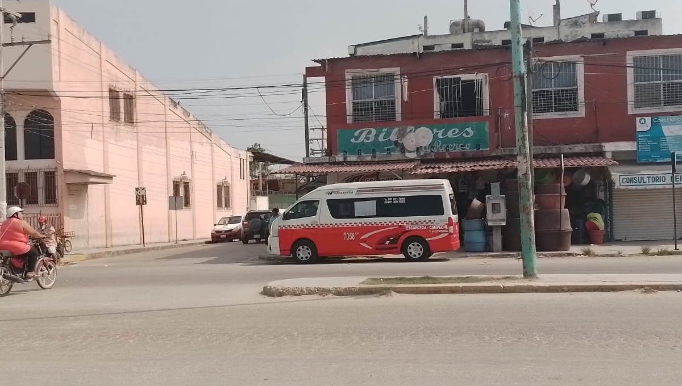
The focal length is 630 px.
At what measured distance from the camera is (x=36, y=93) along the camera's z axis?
87.0 feet

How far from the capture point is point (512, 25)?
37.9 ft

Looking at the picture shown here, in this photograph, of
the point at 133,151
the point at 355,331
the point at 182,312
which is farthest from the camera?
the point at 133,151

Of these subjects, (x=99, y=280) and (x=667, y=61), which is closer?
(x=99, y=280)

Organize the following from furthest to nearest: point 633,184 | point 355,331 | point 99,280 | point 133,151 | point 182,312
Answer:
1. point 133,151
2. point 633,184
3. point 99,280
4. point 182,312
5. point 355,331

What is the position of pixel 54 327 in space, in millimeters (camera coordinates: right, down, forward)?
(-4078, 1920, 8930)

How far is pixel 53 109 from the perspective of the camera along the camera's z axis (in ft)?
87.8

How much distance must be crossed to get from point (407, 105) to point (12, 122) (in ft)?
55.1

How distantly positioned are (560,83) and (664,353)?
57.9ft

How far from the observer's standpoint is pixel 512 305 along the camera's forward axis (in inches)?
375

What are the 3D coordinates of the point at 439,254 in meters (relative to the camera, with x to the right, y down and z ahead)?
(3.19, 1.98, 20.31)

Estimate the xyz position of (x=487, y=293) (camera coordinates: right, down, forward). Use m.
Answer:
(2.52, 1.74, 10.82)

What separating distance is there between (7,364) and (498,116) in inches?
742

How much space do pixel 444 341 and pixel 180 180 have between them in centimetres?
3398

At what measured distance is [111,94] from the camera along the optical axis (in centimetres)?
3120

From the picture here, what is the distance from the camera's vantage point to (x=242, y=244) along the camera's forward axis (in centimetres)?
3147

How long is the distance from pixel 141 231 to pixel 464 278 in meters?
25.5

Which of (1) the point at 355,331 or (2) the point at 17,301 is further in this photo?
(2) the point at 17,301

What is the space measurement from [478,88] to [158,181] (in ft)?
69.0

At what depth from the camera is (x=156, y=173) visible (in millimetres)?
36250

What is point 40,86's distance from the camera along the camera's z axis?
26.0m

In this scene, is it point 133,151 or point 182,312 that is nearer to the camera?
point 182,312

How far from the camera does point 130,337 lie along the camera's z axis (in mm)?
8117
